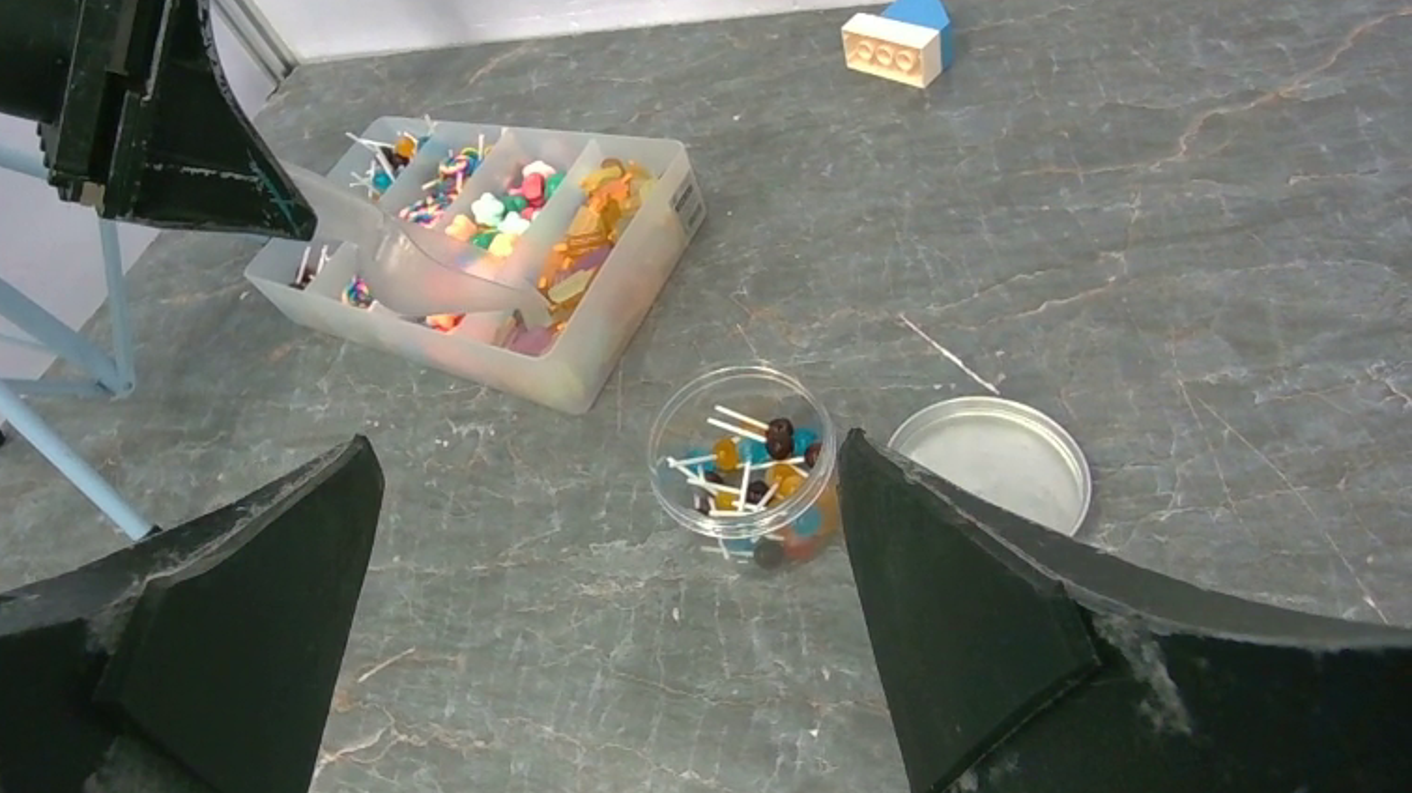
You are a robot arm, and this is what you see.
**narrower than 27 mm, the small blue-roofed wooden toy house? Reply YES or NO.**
NO

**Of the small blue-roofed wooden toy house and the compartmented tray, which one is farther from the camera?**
the small blue-roofed wooden toy house

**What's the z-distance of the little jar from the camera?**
397 mm

